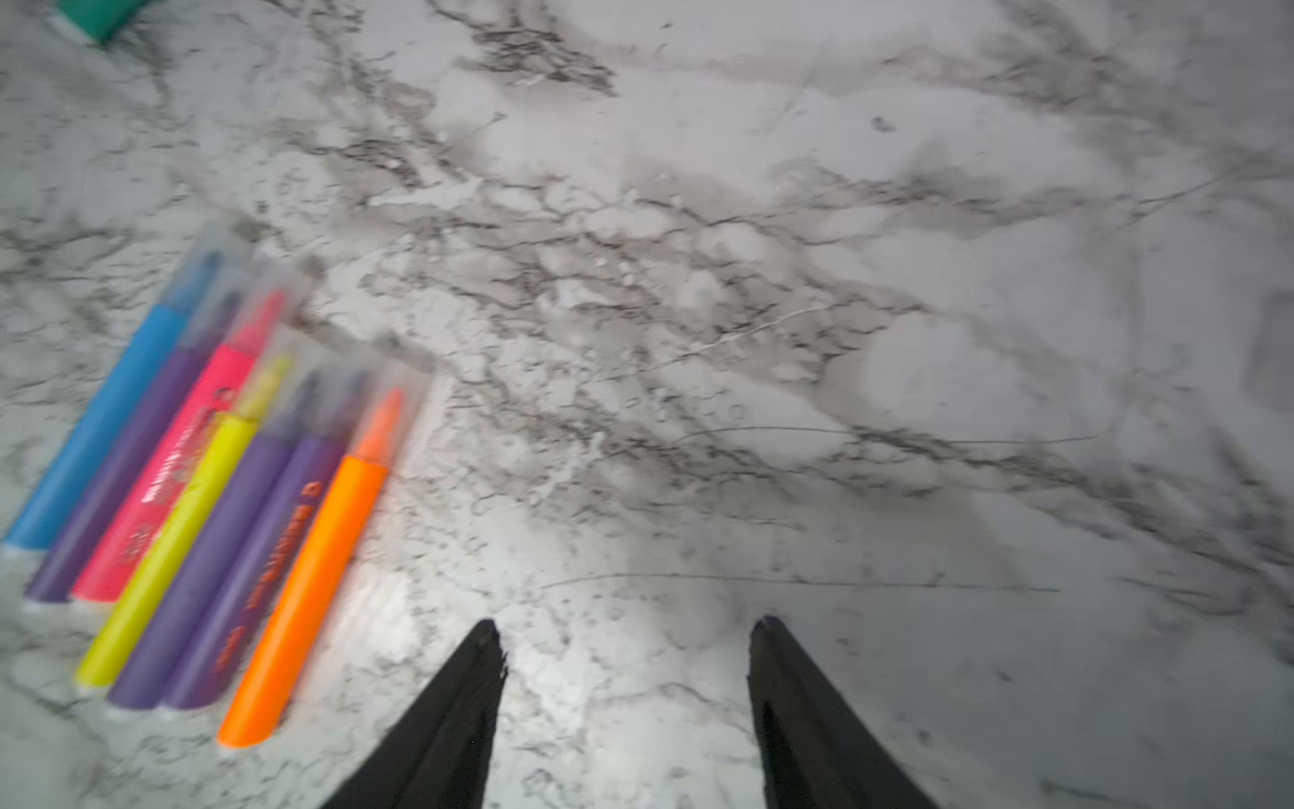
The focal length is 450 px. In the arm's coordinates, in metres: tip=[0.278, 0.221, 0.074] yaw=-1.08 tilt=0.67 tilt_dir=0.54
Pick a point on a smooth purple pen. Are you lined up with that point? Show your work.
Smooth purple pen: pixel (137, 689)
Where the gripper would land, going straight down: (640, 585)
Offset right in the image ≈ -0.169 m
Offset up in the image ≈ -0.032 m
Image right, in the arm's axes = (cos(yaw), sin(yaw)) = (cos(-1.08), sin(-1.08)) = (0.471, -0.882)
Image up, in the arm's axes = (-sin(yaw), cos(yaw)) = (0.882, 0.471)
Move = offset right × image right + offset up × image up = -0.169 × (0.471, -0.882) + (-0.032) × (0.882, 0.471) = (-0.108, 0.134) m
New position = tip + move = (0.278, 0.221) + (-0.108, 0.134) = (0.170, 0.355) m
Distance to move = √((-0.108)² + 0.134²) = 0.172 m
Lined up (within 0.02 m)? 0.172 ≥ 0.02, so no
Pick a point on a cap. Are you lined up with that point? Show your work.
Cap: pixel (218, 251)
Where the gripper would land, going straight down: (640, 585)
Offset right in the image ≈ -0.169 m
Offset up in the image ≈ 0.118 m
Image right, in the arm's axes = (cos(yaw), sin(yaw)) = (cos(-1.08), sin(-1.08)) = (0.471, -0.882)
Image up, in the arm's axes = (-sin(yaw), cos(yaw)) = (0.882, 0.471)
Move = offset right × image right + offset up × image up = -0.169 × (0.471, -0.882) + 0.118 × (0.882, 0.471) = (0.024, 0.205) m
New position = tip + move = (0.278, 0.221) + (0.024, 0.205) = (0.302, 0.426) m
Distance to move = √(0.024² + 0.205²) = 0.206 m
Lined up (within 0.02 m)? 0.206 ≥ 0.02, so no
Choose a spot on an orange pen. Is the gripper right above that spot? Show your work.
Orange pen: pixel (317, 574)
Where the gripper would land, going straight down: (640, 585)
Offset right in the image ≈ -0.112 m
Offset up in the image ≈ 0.003 m
Image right, in the arm's axes = (cos(yaw), sin(yaw)) = (cos(-1.08), sin(-1.08)) = (0.471, -0.882)
Image up, in the arm's axes = (-sin(yaw), cos(yaw)) = (0.882, 0.471)
Move = offset right × image right + offset up × image up = -0.112 × (0.471, -0.882) + 0.003 × (0.882, 0.471) = (-0.050, 0.100) m
New position = tip + move = (0.278, 0.221) + (-0.050, 0.100) = (0.228, 0.321) m
Distance to move = √((-0.050)² + 0.100²) = 0.112 m
Lined up (within 0.02 m)? 0.112 ≥ 0.02, so no
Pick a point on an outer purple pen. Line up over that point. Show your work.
Outer purple pen: pixel (213, 655)
Where the gripper would land, going straight down: (640, 585)
Offset right in the image ≈ -0.146 m
Offset up in the image ≈ -0.022 m
Image right, in the arm's axes = (cos(yaw), sin(yaw)) = (cos(-1.08), sin(-1.08)) = (0.471, -0.882)
Image up, in the arm's axes = (-sin(yaw), cos(yaw)) = (0.882, 0.471)
Move = offset right × image right + offset up × image up = -0.146 × (0.471, -0.882) + (-0.022) × (0.882, 0.471) = (-0.088, 0.118) m
New position = tip + move = (0.278, 0.221) + (-0.088, 0.118) = (0.190, 0.339) m
Distance to move = √((-0.088)² + 0.118²) = 0.147 m
Already lined up (within 0.02 m)? 0.147 ≥ 0.02, so no
